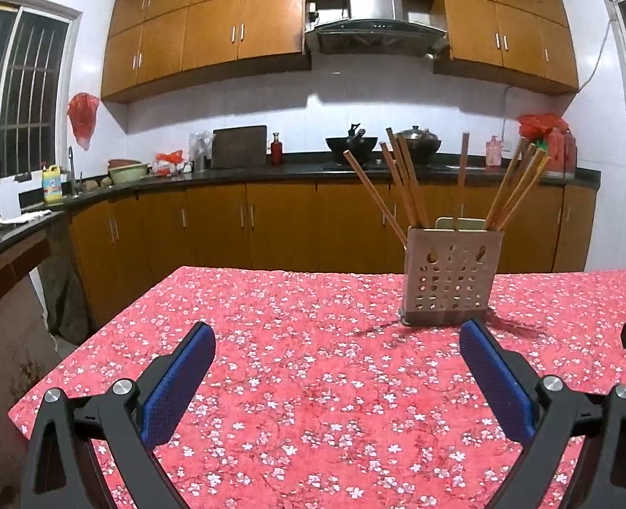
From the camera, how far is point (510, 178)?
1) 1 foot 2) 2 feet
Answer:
1
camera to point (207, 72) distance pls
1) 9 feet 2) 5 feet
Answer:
2
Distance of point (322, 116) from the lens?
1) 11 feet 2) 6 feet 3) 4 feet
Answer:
2
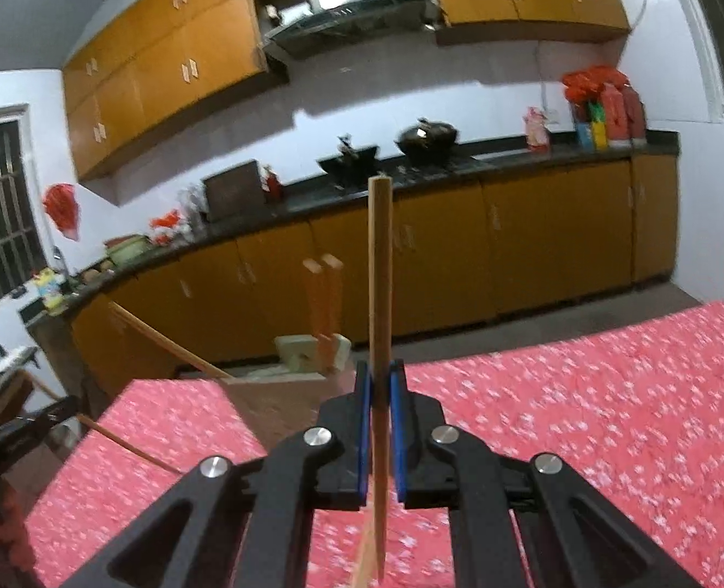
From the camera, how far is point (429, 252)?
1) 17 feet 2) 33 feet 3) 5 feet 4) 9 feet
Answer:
3
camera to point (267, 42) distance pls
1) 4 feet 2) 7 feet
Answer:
1
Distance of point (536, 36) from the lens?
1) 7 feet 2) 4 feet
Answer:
2
